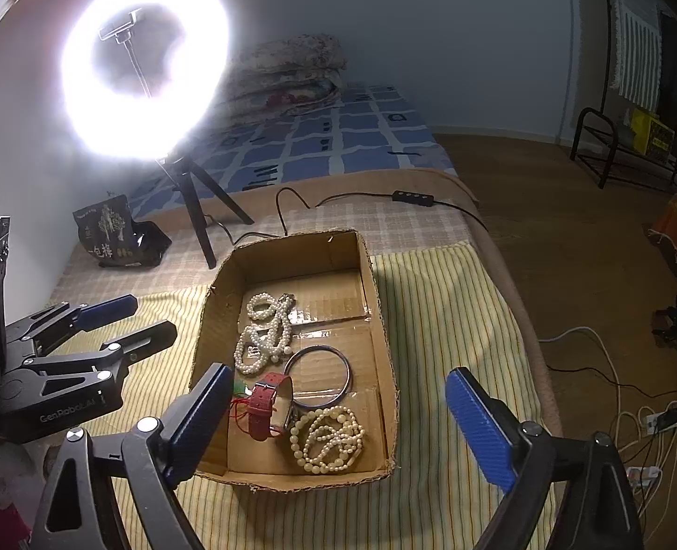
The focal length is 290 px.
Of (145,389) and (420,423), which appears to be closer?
(420,423)

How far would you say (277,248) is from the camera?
345 mm

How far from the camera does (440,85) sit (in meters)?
1.277

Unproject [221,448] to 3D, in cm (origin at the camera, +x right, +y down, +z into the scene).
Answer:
(-11.4, 16.6, 22.4)

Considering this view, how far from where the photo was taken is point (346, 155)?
2.150 ft

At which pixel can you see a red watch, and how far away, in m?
(267,404), 0.205 m

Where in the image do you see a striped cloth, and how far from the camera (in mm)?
(442,315), 302 mm

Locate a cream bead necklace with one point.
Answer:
(328, 439)

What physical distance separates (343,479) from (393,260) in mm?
267

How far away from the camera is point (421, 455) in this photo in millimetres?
214

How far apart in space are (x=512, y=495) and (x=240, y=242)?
0.472m

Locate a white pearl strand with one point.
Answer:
(265, 329)

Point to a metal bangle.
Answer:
(317, 379)

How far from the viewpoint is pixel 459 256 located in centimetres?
35.2

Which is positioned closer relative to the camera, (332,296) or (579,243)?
(332,296)

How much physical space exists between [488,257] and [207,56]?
1.496ft

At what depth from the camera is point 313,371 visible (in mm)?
283

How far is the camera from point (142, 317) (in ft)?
1.210

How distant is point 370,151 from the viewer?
660 mm

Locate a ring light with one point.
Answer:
(145,61)

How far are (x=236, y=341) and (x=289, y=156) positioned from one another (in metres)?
0.552

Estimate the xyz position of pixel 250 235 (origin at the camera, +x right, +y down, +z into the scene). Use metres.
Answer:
(-0.147, -0.067, 0.464)
